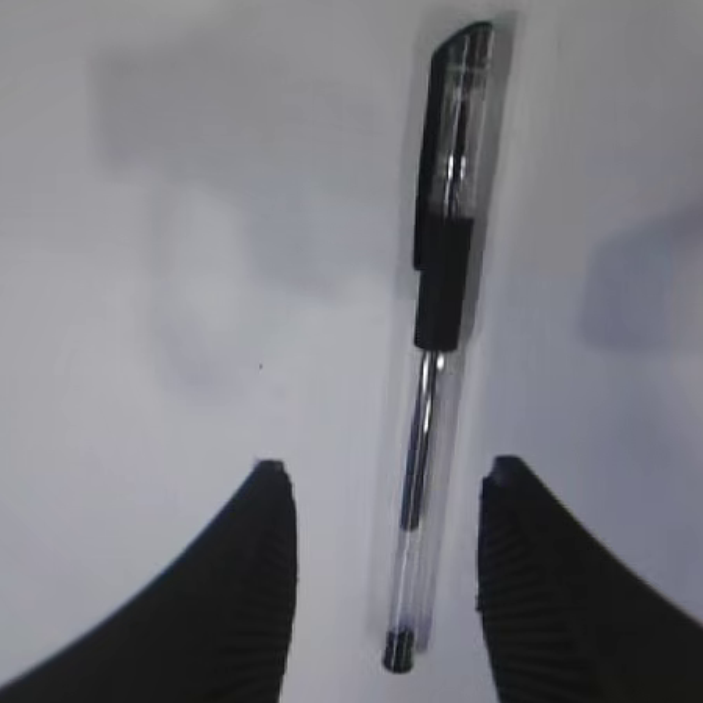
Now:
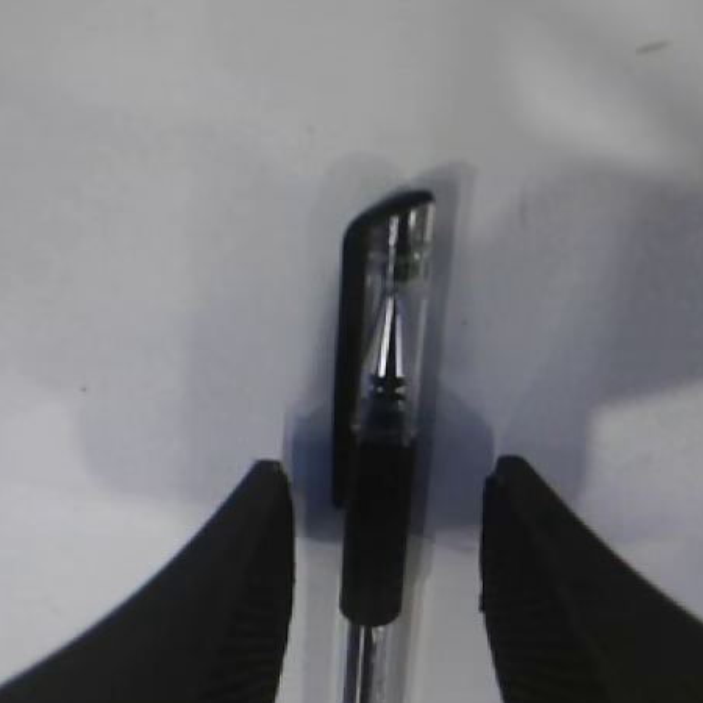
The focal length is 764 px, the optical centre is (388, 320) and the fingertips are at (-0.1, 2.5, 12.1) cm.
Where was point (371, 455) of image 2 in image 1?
[440, 222]
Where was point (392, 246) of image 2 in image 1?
[463, 60]
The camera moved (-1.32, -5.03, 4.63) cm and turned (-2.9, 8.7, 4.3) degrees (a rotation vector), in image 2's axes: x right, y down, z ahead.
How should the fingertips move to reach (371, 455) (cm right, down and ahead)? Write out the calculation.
In image 1: (440, 222)
Lens distortion: small
With the camera's turn undone = (440, 222) rotated by (2.9, -8.7, -4.3) degrees = (315, 183)
Parallax in y = 183 - 455 = -272 px
Pixels from centre = 183 - 320 = -137 px
Depth = (focal length * move down - pixels from centre * move ahead) / parallax = (764 * (-5.03) - (-137) * 4.63) / (-272) = (-3842.92 - (-634.31)) / (-272) = -3208.61 / (-272) = 11.8 cm
Right of the camera = (x - centre x) * depth / focal length = (371 - 388) * 11.8 / 764 = -0.3 cm
Down from the camera = (y - centre y) * depth / focal length = (455 - 320) * 11.8 / 764 = 2.1 cm
From the fingertips = (right, down, depth) - fingertips = (-0.3, 2.1, 11.8) - (-0.1, 2.5, 12.1) = (-0.2, -0.4, -0.3) cm
Would closing now pinch that exact spot? yes
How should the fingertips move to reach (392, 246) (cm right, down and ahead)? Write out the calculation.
In image 1: (463, 60)
Lens distortion: small
With the camera's turn undone = (463, 60) rotated by (2.9, -8.7, -4.3) degrees = (326, 16)
Parallax in y = 16 - 246 = -230 px
Pixels from centre = 16 - 320 = -304 px
Depth = (focal length * move down - pixels from centre * move ahead) / parallax = (764 * (-5.03) - (-304) * 4.63) / (-230) = (-3842.92 - (-1407.52)) / (-230) = -2435.4 / (-230) = 10.6 cm
Right of the camera = (x - centre x) * depth / focal length = (392 - 388) * 10.6 / 764 = 0.1 cm
Down from the camera = (y - centre y) * depth / focal length = (246 - 320) * 10.6 / 764 = -1.0 cm
From the fingertips = (right, down, depth) - fingertips = (0.1, -1.0, 10.6) - (-0.1, 2.5, 12.1) = (0.2, -3.5, -1.5) cm
Would closing now pinch that exact spot? no
